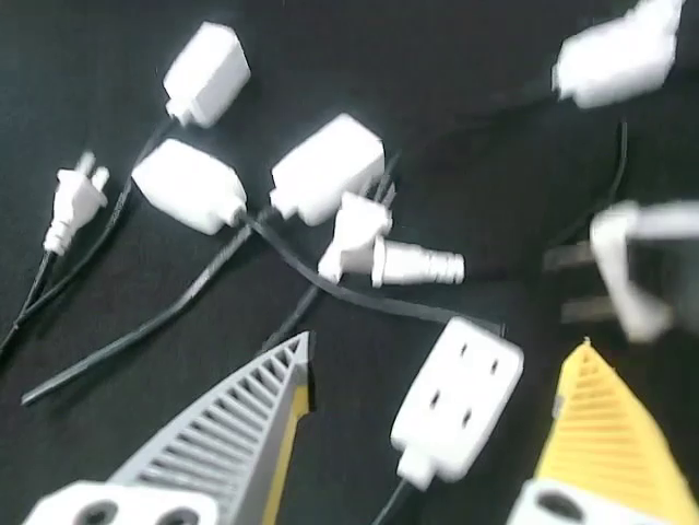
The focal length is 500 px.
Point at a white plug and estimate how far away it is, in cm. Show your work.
Pixel: (79, 199)
Edges: (70, 243), (89, 152)
Span in pixels = sqrt((89 - 70)^2 + (243 - 152)^2) = 93 px
Actual span ≈ 4.9 cm
Depth = focal length * actual span / span in pixels = 500 * 4.9 / 93 = 26.3 cm
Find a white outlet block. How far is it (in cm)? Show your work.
Pixel: (470, 374)
Edges: (412, 483), (491, 333)
Span in pixels = sqrt((491 - 412)^2 + (483 - 333)^2) = 170 px
Actual span ≈ 5.9 cm
Depth = focal length * actual span / span in pixels = 500 * 5.9 / 170 = 17.4 cm
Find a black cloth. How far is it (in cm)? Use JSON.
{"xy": [411, 66], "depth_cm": 28.8}
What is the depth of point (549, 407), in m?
0.189
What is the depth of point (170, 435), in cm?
8.6
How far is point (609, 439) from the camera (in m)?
0.089
